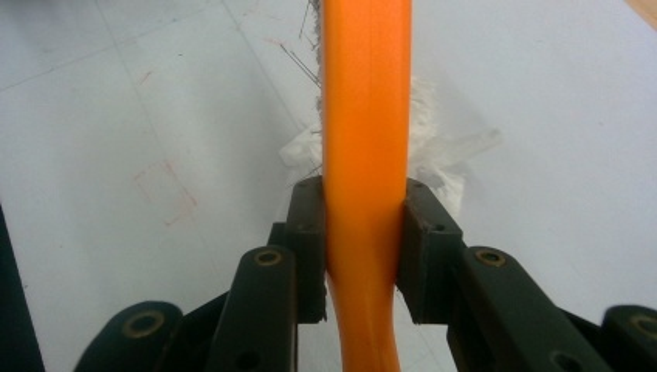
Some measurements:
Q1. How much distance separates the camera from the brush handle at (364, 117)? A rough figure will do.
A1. 3 in

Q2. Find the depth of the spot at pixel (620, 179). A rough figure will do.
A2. 9 in

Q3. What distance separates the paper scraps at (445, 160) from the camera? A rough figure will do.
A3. 9 in

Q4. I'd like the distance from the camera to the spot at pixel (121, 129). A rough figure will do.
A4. 9 in

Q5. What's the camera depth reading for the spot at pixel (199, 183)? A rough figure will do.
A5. 9 in

